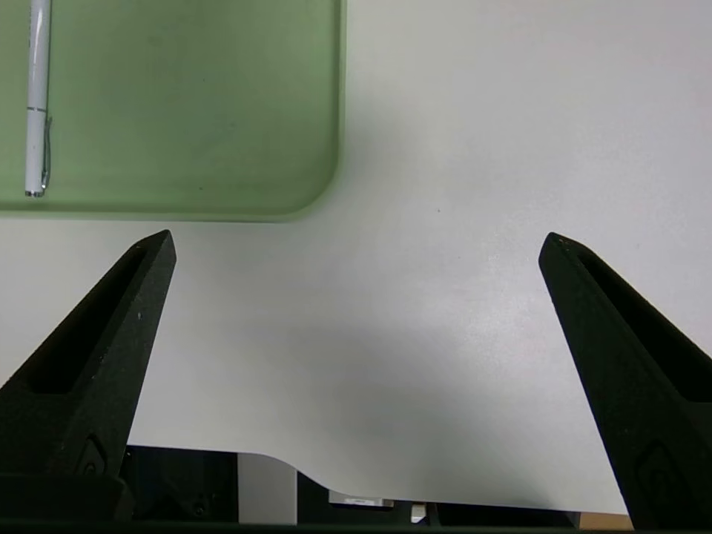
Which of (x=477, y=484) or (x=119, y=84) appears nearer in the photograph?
(x=119, y=84)

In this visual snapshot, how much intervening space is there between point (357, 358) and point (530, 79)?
175 mm

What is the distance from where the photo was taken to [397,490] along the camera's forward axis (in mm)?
290

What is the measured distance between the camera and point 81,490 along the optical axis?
0.193 feet

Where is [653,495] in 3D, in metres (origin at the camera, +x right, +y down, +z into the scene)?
(0.050, 0.039, 0.086)

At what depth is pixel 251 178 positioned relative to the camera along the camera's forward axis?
0.861 feet

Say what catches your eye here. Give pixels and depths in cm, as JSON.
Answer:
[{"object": "pen", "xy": [38, 96], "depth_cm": 25.0}]

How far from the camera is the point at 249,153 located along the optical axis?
261 mm

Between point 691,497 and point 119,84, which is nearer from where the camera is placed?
point 691,497

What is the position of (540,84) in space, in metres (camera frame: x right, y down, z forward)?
(0.095, -0.094, 0.260)

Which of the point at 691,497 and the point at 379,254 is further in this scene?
the point at 379,254

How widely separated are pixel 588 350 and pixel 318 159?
0.608 ft

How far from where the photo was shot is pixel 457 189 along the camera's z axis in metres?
0.266

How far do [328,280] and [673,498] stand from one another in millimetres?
204

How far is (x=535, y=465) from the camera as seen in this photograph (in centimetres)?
28.6

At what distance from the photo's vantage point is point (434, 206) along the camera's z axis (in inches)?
10.52

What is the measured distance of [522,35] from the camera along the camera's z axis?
25.7 cm

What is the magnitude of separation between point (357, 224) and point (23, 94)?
0.662 feet
